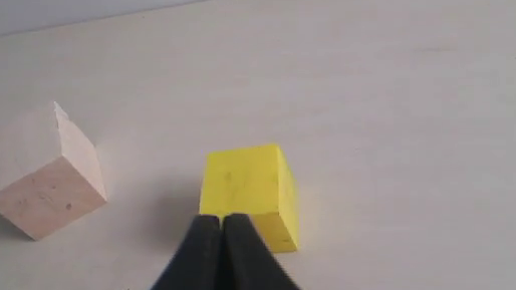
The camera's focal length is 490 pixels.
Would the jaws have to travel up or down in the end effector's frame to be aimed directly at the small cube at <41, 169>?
Down
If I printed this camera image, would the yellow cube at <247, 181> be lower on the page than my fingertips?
No
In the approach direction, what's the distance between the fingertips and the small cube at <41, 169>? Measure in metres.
0.282m
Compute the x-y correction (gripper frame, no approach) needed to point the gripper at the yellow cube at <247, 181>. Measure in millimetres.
25mm to the right, then 102mm down
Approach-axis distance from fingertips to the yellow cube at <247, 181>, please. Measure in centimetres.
22.7cm
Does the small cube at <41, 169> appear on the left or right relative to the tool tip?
Left
